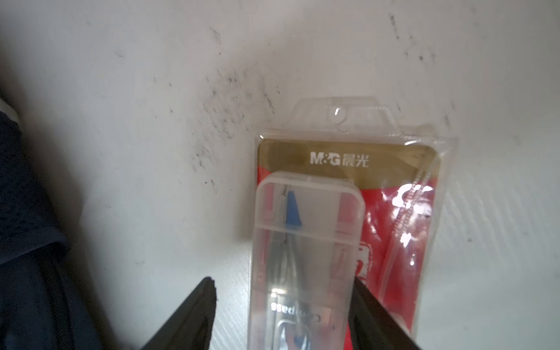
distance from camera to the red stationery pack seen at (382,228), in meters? 0.096 m or so.
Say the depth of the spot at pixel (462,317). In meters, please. Depth: 0.103 m.
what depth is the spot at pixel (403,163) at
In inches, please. Somewhere near 3.5 in.
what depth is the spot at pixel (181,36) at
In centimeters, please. Roughly 10.1 cm.
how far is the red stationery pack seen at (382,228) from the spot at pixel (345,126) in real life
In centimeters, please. Somewhere around 4.7 cm.
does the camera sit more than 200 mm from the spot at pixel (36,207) no
